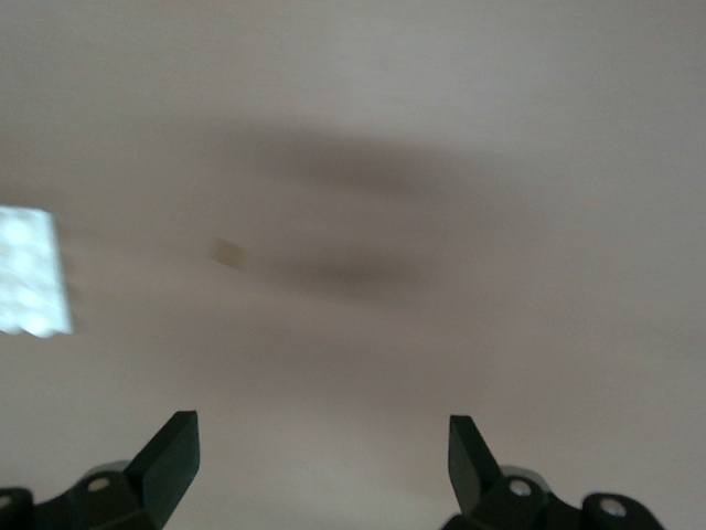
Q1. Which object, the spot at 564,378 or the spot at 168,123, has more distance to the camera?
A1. The spot at 564,378

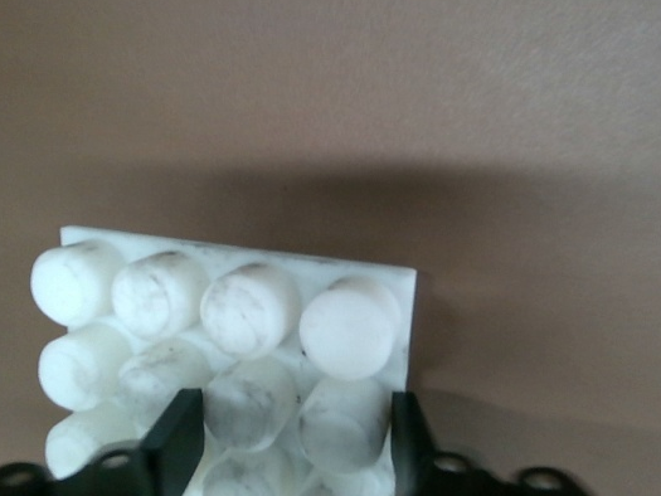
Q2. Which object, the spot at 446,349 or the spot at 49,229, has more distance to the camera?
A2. The spot at 49,229

